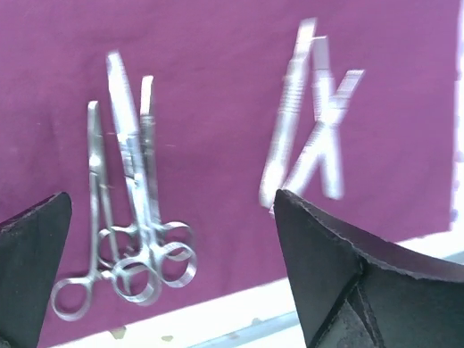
my fingertips and the purple cloth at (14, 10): how far apart in cm?
13.4 cm
